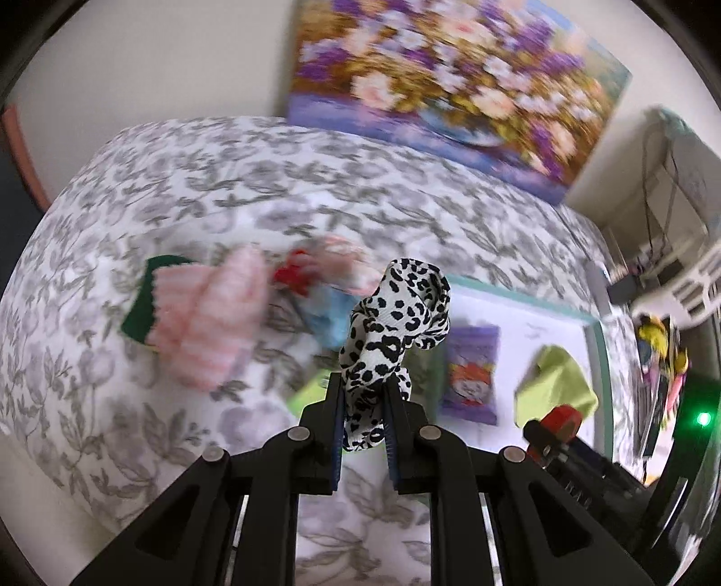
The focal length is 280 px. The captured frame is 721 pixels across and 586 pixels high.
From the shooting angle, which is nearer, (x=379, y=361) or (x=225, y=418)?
(x=379, y=361)

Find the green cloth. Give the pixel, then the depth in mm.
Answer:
(557, 388), 254 mm

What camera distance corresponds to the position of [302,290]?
23.8cm

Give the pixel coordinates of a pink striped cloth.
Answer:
(207,320)

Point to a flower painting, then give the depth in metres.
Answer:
(451,90), 0.338 metres

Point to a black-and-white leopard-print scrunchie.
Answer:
[397, 316]

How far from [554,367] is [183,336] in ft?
1.248

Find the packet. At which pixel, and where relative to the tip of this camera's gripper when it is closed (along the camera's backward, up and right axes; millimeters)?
[471, 374], offset (-108, -26, 105)

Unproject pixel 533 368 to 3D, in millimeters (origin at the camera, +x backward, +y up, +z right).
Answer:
(-284, -71, 213)

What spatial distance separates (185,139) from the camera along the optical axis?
1.240 ft

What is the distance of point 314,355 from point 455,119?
1.477ft

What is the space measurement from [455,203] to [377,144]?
0.593ft

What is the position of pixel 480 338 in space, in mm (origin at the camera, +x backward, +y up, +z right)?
(-259, -29, 122)

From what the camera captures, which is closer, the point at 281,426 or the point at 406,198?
the point at 281,426

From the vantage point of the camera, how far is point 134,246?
0.260 metres

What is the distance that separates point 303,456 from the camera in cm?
7.2

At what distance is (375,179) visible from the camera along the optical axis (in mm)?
380

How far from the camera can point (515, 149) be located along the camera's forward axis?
0.396 meters

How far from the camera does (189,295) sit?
8.34 inches

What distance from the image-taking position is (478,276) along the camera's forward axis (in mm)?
331

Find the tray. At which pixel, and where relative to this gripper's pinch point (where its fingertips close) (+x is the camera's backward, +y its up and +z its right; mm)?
(595, 334), offset (-180, -3, 365)

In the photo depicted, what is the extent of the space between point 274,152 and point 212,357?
0.345 meters

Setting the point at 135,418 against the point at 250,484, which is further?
the point at 135,418
